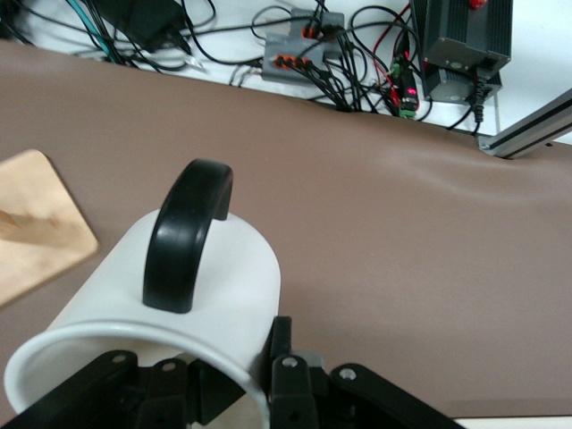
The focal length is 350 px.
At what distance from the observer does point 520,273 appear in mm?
565

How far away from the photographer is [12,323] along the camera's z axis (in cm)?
41.1

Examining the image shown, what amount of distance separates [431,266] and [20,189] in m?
0.587

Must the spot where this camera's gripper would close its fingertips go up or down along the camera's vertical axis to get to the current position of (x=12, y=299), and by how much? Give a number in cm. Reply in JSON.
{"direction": "down", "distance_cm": 3.7}

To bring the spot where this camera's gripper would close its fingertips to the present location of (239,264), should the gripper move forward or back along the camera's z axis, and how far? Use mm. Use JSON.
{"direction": "back", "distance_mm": 22}

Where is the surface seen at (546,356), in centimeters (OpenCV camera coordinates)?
(40.5, 21.7, 53.9)

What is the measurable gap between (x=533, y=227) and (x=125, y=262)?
2.192 ft

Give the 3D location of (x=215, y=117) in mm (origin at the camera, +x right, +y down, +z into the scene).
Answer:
(-111, -153, 525)

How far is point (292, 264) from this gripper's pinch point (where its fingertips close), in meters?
0.331

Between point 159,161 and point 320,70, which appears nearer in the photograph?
point 159,161

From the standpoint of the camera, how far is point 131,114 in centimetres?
50.0

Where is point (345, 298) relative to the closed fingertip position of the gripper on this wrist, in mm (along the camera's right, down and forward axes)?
(92, 53, 334)

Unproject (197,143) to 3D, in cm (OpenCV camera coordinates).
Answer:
(-13.5, -11.0, 51.0)

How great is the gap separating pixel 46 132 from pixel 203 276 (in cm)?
47.8

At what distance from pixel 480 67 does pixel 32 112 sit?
0.687 metres

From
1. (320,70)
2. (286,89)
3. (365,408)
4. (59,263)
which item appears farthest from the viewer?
(286,89)

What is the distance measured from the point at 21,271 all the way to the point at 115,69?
30.8cm

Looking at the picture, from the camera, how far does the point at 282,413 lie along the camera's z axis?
86mm

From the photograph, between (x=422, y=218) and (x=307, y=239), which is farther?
(x=422, y=218)

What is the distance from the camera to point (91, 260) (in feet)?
1.457

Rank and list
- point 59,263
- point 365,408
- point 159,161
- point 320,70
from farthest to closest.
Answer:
point 320,70 > point 159,161 > point 59,263 > point 365,408

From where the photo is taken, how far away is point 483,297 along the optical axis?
542 mm

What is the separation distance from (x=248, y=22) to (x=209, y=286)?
1.919ft

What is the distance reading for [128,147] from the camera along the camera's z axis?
0.488m

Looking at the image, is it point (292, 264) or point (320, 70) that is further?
point (320, 70)

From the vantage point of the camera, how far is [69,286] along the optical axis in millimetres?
432

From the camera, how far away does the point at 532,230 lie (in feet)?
1.936
